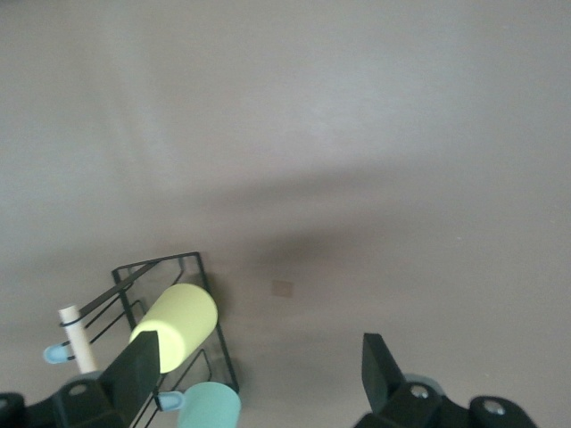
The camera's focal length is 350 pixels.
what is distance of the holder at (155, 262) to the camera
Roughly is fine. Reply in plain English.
The depth of the holder at (155, 262) is 48cm.
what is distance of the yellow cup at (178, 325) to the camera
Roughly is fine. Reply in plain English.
The depth of the yellow cup at (178, 325) is 35cm.
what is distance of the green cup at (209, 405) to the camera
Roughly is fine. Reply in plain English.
The depth of the green cup at (209, 405) is 42cm.
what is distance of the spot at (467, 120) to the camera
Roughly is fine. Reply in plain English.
The depth of the spot at (467, 120) is 40cm.
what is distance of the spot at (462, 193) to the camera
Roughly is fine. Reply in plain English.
The depth of the spot at (462, 193) is 42cm.
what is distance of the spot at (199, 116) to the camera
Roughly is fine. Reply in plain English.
The depth of the spot at (199, 116) is 44cm.
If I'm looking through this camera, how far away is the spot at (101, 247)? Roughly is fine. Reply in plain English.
The camera sees the spot at (101, 247) at a depth of 49cm.
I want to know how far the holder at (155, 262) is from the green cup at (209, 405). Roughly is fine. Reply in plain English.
Measured in 3D, the distance from the holder at (155, 262) to the green cup at (209, 405) is 20cm.
